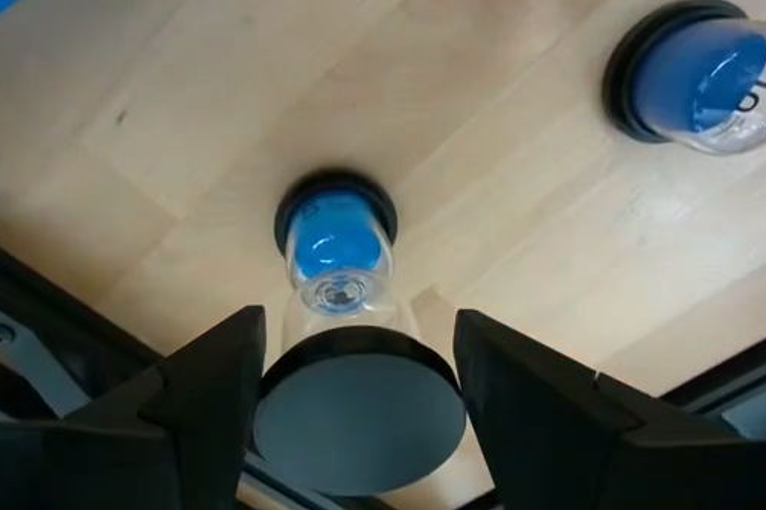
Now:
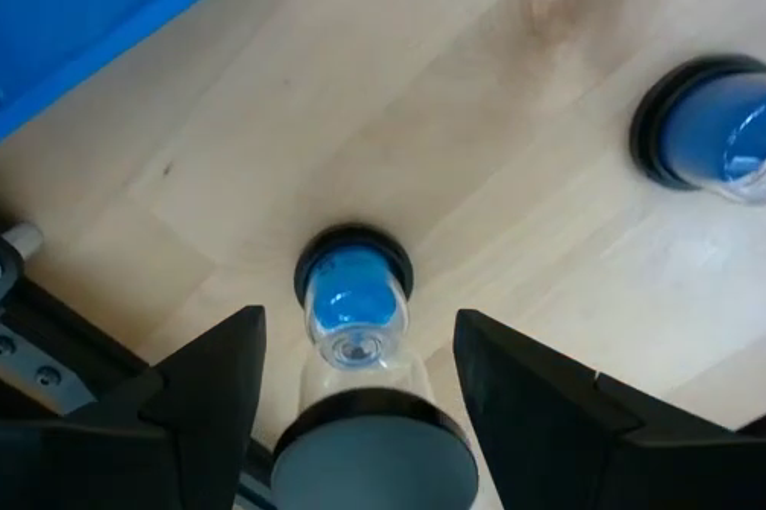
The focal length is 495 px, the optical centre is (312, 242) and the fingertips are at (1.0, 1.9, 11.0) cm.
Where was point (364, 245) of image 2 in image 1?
[347, 189]
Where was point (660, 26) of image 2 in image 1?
out of view
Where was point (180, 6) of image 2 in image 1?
out of view
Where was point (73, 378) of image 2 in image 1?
[29, 335]
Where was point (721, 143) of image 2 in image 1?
[691, 92]
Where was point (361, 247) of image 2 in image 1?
[344, 191]
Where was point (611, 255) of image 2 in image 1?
[581, 207]
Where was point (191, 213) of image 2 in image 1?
[149, 164]
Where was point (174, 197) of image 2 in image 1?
[130, 147]
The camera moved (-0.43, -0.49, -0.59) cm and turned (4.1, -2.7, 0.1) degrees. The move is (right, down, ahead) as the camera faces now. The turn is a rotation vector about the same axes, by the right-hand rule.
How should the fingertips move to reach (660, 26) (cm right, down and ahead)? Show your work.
Same point in image 1: out of view, so can't triangulate
Depth ≈ 16.1 cm
Right of the camera ≈ 11.5 cm
Down from the camera ≈ -7.1 cm
Offset = (right, down, depth) - fingertips = (11.5, -7.1, 16.1) - (1.0, 1.9, 11.0) = (10.5, -9.0, 5.1) cm
Between the fingers? no
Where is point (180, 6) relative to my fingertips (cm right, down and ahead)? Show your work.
Same point in image 1: out of view, so can't triangulate
Depth ≈ 10.6 cm
Right of the camera = (x - centre x) × depth / focal length = (180 - 312) × 10.6 / 495 = -2.8 cm
Down from the camera = (y - centre y) × depth / focal length = (6 - 242) × 10.6 / 495 = -5.1 cm
Offset = (right, down, depth) - fingertips = (-2.8, -5.1, 10.6) - (1.0, 1.9, 11.0) = (-3.8, -7.0, -0.4) cm
Between the fingers? no
